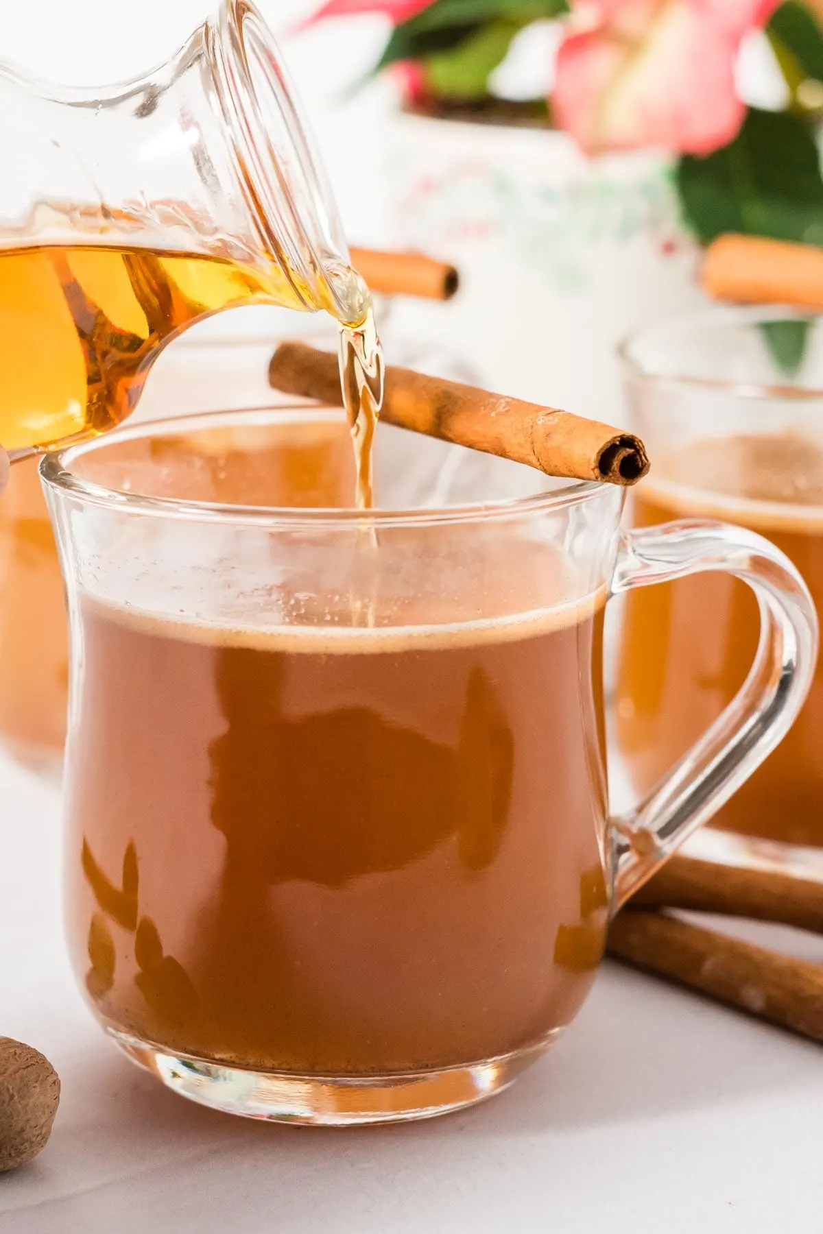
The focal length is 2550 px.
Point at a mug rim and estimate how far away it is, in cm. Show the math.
Pixel: (276, 513)
Opposite edges: (40, 464), (597, 493)
Size in the image = √((597 − 40)² + (493 − 464)²) = 558 px
Physical size ≈ 7.5 cm
Distance = focal length × physical size ÷ size in the image = 2550 × 7.5 ÷ 558 = 34.3 cm
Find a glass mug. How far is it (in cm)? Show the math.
Pixel: (363, 758)
Opposite edges: (252, 1116), (449, 450)
Size in the image = √((449 − 252)² + (1116 − 450)²) = 695 px
Physical size ≈ 9.5 cm
Distance = focal length × physical size ÷ size in the image = 2550 × 9.5 ÷ 695 = 34.9 cm
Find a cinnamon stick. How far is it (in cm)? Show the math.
Pixel: (476, 419)
Opposite edges: (273, 360), (647, 468)
Size in the image = √((647 − 273)² + (468 − 360)²) = 389 px
Physical size ≈ 5.7 cm
Distance = focal length × physical size ÷ size in the image = 2550 × 5.7 ÷ 389 = 37.4 cm
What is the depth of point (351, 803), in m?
0.341
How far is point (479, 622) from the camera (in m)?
0.345
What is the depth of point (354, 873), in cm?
34.2
